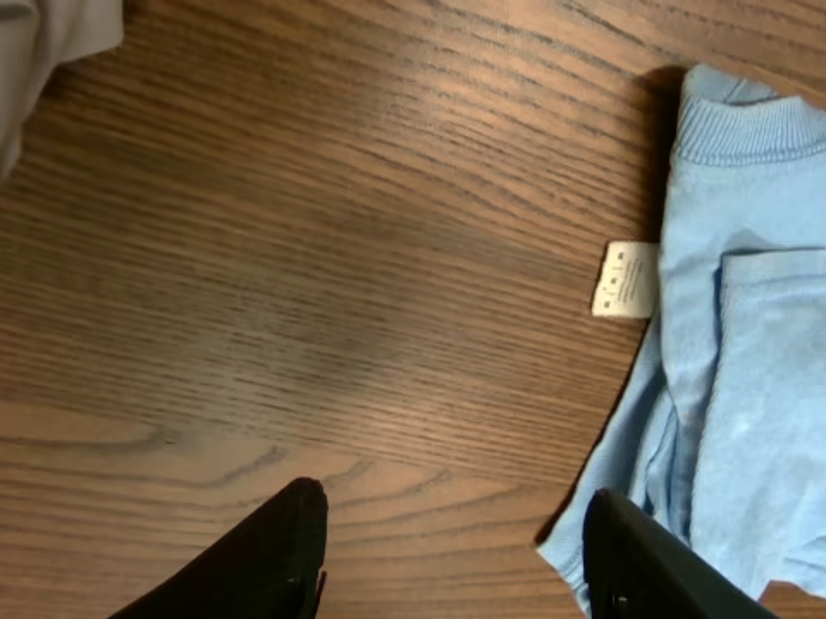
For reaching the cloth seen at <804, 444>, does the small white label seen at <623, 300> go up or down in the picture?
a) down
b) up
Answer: a)
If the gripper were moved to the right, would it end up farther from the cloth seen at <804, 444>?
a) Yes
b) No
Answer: b)
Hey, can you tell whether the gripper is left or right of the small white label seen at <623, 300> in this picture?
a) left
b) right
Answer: a)
